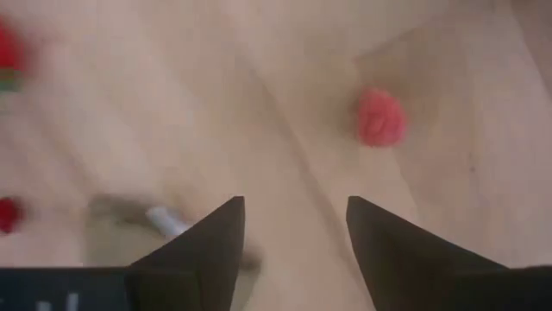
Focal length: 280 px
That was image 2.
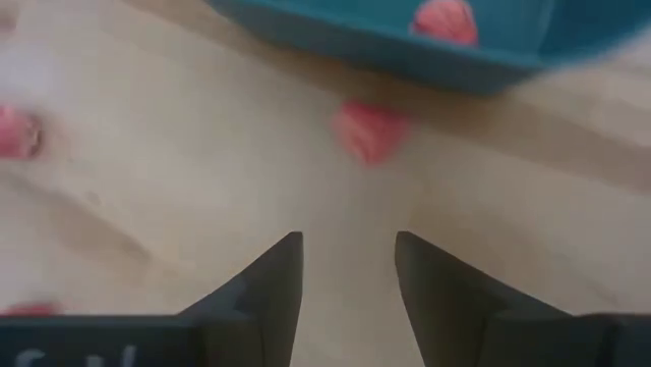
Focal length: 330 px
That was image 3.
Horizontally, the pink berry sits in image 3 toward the left.
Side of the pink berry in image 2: right.
